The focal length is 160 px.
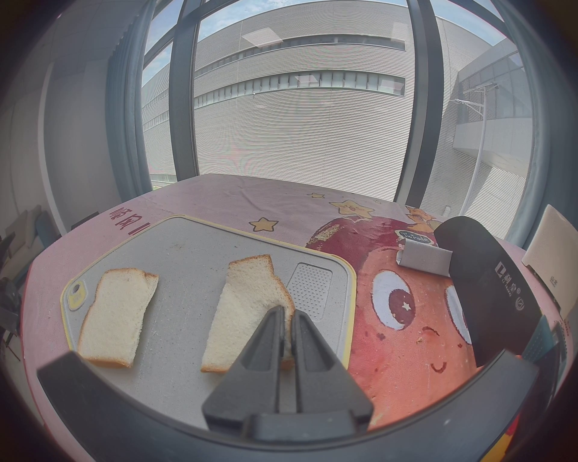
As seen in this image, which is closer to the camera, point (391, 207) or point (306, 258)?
point (306, 258)

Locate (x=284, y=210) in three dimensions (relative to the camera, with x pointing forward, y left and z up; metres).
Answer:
(0.246, 0.005, 0.033)

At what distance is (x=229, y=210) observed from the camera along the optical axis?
240 millimetres

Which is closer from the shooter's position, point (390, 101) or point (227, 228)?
point (227, 228)

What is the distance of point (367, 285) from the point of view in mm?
123

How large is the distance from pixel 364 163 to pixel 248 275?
76.9 centimetres

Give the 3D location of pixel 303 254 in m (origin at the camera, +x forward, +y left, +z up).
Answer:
(0.153, -0.015, -0.022)

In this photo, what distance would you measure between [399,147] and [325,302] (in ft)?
2.572

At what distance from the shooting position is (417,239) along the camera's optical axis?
19.2 centimetres

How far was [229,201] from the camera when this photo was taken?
27.3 cm

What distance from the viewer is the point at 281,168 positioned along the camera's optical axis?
2.824 ft

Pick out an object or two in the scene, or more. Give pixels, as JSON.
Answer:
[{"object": "black plate", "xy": [482, 283]}]

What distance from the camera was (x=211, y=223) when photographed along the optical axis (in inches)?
7.71

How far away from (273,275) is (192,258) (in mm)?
85

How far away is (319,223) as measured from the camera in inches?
8.43

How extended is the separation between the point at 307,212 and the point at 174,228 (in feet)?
0.636

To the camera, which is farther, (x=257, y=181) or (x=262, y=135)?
(x=262, y=135)

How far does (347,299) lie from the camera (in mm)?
108
